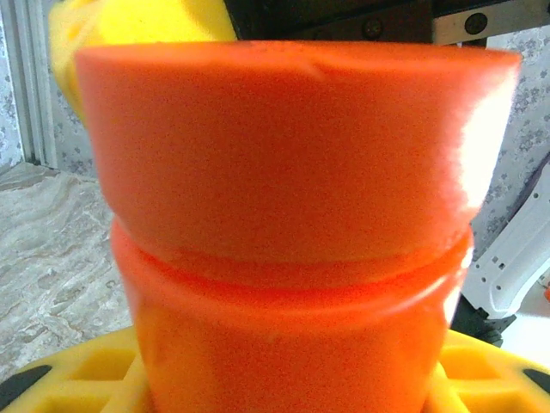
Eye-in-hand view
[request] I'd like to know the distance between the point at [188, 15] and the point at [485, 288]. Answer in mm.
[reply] 460mm
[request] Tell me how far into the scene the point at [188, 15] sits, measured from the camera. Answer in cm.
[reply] 7.7cm
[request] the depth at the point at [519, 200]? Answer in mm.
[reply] 711mm
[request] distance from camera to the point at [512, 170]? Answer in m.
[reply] 0.682m
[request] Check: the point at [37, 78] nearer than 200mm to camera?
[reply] no
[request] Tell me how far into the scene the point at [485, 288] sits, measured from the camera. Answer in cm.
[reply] 41.5cm
